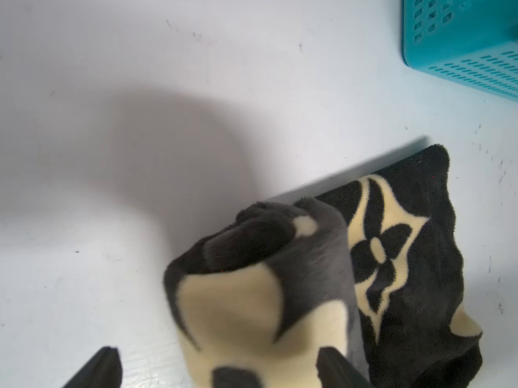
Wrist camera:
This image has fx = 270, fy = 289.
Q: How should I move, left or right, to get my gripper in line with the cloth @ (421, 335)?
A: right
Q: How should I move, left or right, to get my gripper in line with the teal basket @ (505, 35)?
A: right
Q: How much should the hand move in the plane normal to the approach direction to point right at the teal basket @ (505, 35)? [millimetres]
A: 211 to the right / 108 up
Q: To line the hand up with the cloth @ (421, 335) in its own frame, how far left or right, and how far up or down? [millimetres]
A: 196 to the right / 134 down
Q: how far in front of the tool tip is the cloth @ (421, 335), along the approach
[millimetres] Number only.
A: 117
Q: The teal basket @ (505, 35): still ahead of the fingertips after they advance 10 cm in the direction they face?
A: yep
